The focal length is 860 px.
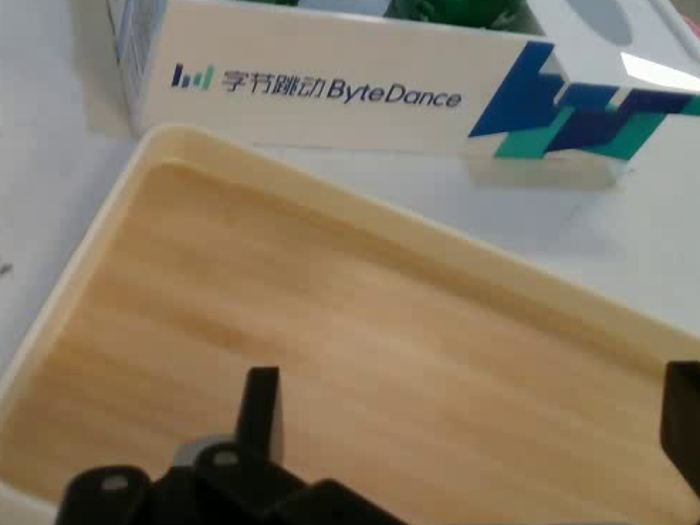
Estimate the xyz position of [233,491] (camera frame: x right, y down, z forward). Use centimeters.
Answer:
(-1.6, 3.2, 12.0)

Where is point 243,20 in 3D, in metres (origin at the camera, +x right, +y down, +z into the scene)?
(-0.045, -0.102, 0.357)

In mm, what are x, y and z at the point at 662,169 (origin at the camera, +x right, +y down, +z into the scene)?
(189, -57, 532)

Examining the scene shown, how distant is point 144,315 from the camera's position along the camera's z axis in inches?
13.39

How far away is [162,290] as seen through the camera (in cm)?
35.1

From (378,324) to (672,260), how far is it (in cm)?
19.4

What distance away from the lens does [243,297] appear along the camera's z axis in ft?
1.188

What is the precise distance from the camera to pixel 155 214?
0.373m

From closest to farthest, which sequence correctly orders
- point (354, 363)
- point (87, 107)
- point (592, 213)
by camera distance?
point (354, 363) < point (87, 107) < point (592, 213)

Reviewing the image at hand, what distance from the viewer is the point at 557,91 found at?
0.437 metres

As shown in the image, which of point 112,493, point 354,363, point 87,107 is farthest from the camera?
point 87,107

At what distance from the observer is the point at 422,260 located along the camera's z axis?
410 mm

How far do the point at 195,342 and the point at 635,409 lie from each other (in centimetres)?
20.2

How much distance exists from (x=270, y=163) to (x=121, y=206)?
0.073 meters

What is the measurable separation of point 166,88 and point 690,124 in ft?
1.190

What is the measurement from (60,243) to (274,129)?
0.122 m

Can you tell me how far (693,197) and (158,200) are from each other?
32.4cm

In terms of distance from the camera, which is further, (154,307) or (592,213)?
(592,213)

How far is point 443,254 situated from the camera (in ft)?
1.350

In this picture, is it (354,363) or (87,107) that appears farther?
(87,107)

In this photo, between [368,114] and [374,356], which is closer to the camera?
[374,356]

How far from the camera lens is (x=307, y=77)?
0.393m

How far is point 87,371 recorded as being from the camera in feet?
1.042
